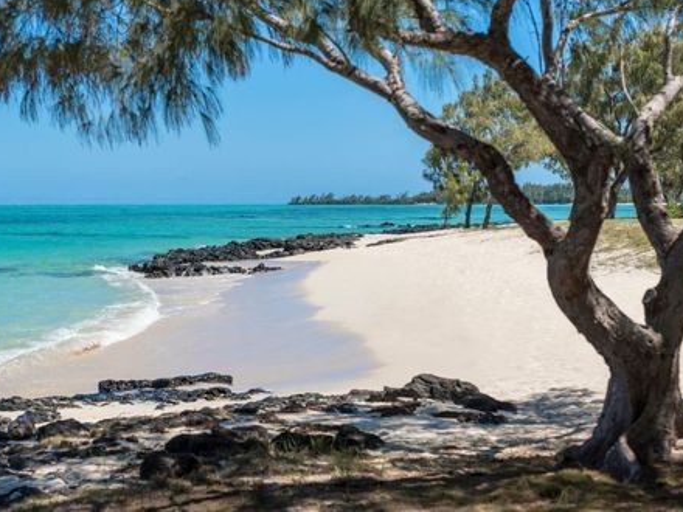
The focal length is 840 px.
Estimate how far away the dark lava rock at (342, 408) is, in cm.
818.0
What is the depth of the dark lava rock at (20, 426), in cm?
779.7
